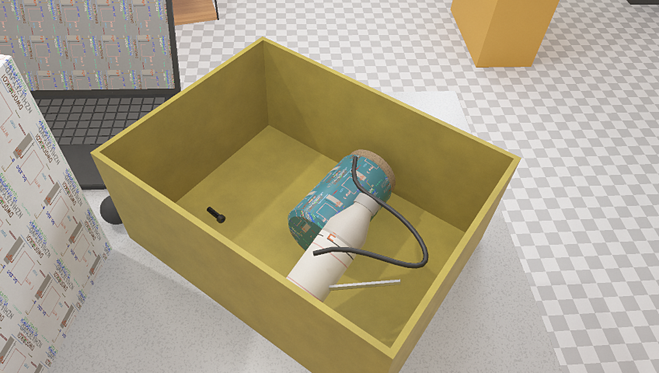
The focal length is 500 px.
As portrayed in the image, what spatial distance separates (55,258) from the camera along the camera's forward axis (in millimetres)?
552

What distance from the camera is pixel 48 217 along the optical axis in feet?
1.736

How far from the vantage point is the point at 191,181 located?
2.425 feet

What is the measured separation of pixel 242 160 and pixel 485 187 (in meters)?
0.375

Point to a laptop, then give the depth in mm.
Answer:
[92,67], 848 mm

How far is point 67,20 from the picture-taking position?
0.819 m

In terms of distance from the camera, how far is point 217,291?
605 millimetres

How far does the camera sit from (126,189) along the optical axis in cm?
56.7

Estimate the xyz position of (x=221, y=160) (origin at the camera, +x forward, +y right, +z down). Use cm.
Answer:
(77.8, -17.0, -4.1)

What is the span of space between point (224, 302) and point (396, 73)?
1.577 m

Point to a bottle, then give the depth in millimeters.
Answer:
(336, 235), 567 millimeters

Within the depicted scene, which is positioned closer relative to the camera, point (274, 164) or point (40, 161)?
point (40, 161)

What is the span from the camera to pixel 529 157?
1738 millimetres

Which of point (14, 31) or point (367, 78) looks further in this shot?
point (367, 78)

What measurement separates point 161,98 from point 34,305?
0.439m

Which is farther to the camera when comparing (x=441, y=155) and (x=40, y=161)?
(x=441, y=155)

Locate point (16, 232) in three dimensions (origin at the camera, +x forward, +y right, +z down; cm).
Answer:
(48.3, -30.5, 4.5)

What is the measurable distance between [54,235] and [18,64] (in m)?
0.449

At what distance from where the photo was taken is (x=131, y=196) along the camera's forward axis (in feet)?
1.874
